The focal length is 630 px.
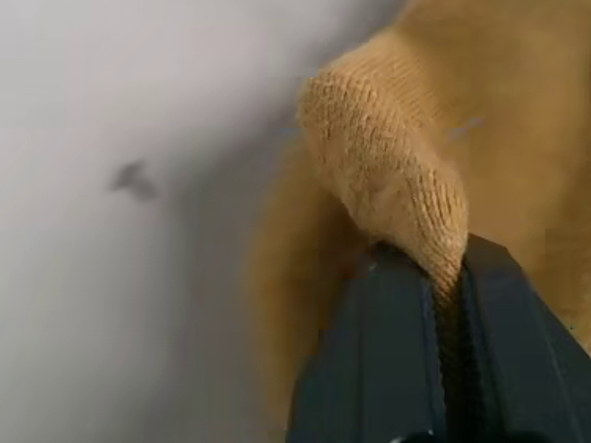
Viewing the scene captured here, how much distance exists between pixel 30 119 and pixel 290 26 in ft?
0.221

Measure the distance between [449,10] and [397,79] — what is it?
33 mm

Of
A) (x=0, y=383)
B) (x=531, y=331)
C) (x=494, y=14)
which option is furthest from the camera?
(x=494, y=14)

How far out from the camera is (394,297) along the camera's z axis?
0.234 ft

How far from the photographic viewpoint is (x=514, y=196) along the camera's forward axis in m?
0.119

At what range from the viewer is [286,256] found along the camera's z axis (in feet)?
0.341

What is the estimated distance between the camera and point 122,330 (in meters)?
0.104

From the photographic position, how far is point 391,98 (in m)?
0.103

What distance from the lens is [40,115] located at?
117 millimetres

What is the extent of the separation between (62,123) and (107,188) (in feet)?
0.050

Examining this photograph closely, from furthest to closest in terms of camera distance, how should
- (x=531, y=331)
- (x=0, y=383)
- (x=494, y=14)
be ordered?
(x=494, y=14)
(x=0, y=383)
(x=531, y=331)

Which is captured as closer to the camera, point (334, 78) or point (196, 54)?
point (334, 78)

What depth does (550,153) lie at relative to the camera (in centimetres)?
12.5

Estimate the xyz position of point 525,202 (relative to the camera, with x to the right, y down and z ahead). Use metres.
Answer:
(0.046, -0.004, 0.120)

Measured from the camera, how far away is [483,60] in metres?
0.127

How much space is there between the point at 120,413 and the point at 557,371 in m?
0.066

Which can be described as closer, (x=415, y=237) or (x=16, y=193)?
(x=415, y=237)

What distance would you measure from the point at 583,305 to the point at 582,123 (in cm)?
4.4

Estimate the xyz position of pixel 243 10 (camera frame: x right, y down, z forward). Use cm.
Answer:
(-1.2, -5.1, 15.1)

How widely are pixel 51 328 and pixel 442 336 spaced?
0.061 m

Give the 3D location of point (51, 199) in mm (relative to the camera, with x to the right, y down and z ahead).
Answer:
(-41, -4, 111)

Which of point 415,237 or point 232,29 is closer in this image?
point 415,237

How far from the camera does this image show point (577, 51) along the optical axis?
13.4 cm
